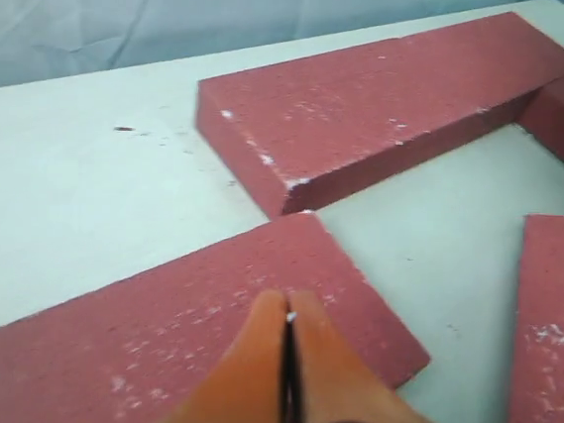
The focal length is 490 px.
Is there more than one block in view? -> Yes, there are several
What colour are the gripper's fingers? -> The gripper's fingers are orange.
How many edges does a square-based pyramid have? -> Eight edges
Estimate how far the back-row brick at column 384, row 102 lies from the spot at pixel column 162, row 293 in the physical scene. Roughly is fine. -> Approximately 258 mm.
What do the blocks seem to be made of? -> Possibly painted wood
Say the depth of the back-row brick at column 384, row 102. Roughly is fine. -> Approximately 416 mm.
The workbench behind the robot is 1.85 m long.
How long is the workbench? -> 1.85 m
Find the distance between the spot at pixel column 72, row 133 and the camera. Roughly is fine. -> Approximately 368 mm.
